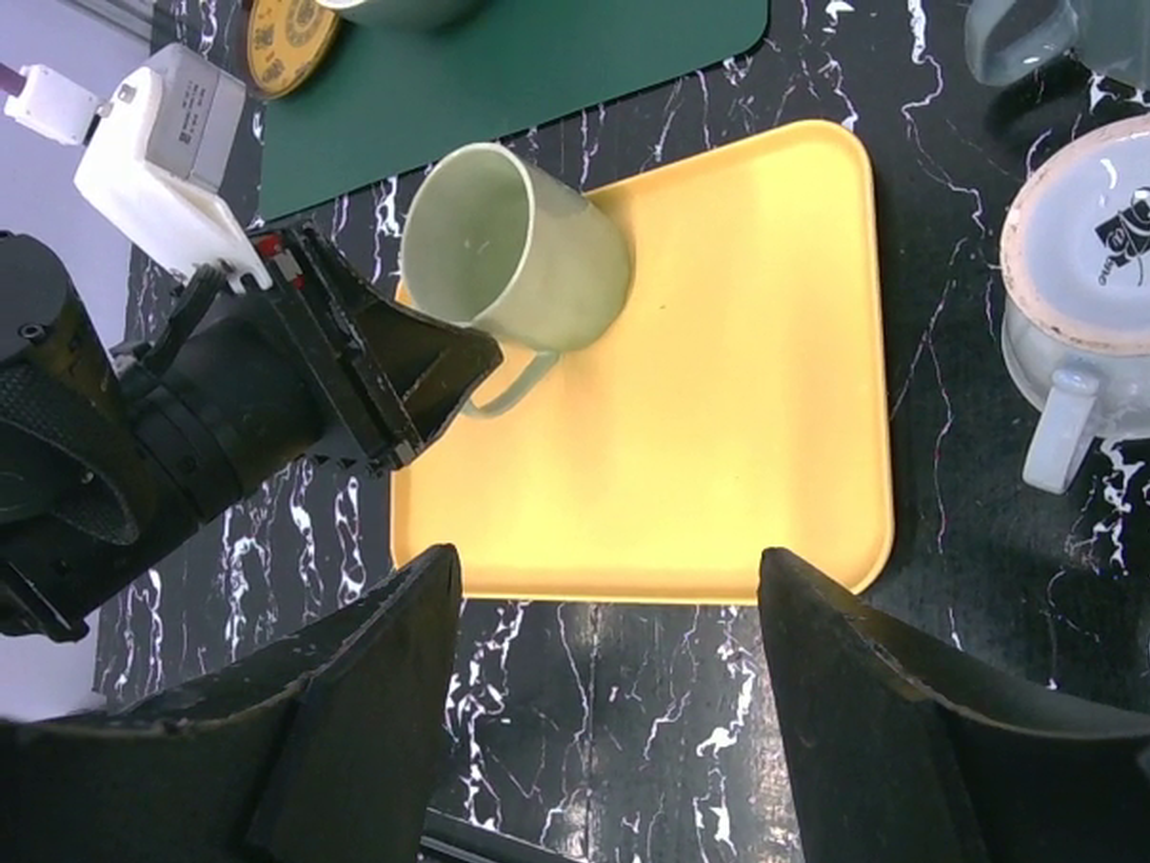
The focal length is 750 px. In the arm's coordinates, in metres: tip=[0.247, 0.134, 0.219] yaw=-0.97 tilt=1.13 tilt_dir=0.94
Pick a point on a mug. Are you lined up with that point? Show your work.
Mug: pixel (509, 220)
Going straight down, the gripper lands at: (888, 568)
Offset right in the image ≈ -0.163 m
Offset up in the image ≈ 0.180 m
Image right, in the arm's axes = (cos(yaw), sin(yaw)) = (cos(-0.97), sin(-0.97)) = (0.565, -0.825)
Image up, in the arm's axes = (-sin(yaw), cos(yaw)) = (0.825, 0.565)
Move = offset right · image right + offset up · image up = -0.163 · (0.565, -0.825) + 0.180 · (0.825, 0.565) = (0.056, 0.236) m
Goal = tip + move = (0.247, 0.134) + (0.056, 0.236) = (0.303, 0.370) m
Distance to move = √(0.056² + 0.236²) = 0.243 m
Lined up (within 0.02 m)? 0.243 ≥ 0.02, so no
